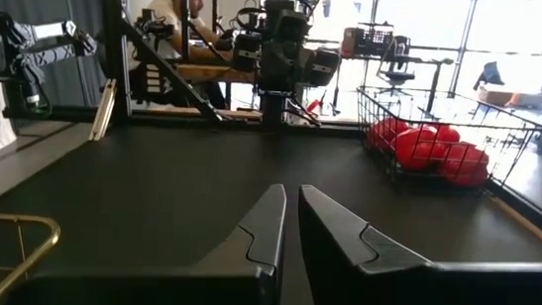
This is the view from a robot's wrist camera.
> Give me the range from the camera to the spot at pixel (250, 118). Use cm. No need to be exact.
Depth: 81 centimeters.
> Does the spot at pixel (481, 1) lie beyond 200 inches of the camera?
Nope
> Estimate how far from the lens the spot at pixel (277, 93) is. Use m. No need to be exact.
The spot at pixel (277, 93) sits about 0.74 meters away.
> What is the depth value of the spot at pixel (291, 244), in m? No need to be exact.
It's roughly 0.39 meters from the lens.
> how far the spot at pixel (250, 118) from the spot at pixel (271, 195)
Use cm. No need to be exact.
Roughly 72 centimeters in a straight line.
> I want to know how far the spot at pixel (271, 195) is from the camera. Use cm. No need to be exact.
10 centimeters from the camera.
